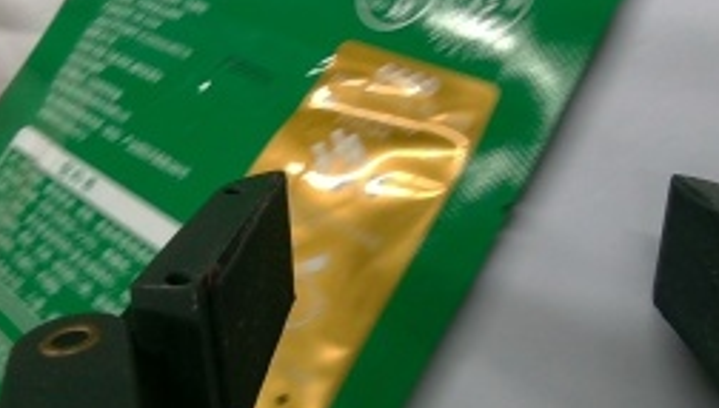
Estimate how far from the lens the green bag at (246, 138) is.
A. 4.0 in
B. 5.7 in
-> B.
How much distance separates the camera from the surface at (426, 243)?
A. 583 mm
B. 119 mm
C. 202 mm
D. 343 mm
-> B.
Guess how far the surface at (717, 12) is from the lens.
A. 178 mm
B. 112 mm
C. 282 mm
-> B.
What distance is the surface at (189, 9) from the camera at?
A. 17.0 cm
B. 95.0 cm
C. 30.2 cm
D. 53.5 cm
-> A.
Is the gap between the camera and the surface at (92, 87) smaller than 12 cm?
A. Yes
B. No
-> B.
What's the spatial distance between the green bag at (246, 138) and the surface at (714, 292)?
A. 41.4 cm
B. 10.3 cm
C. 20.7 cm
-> B.
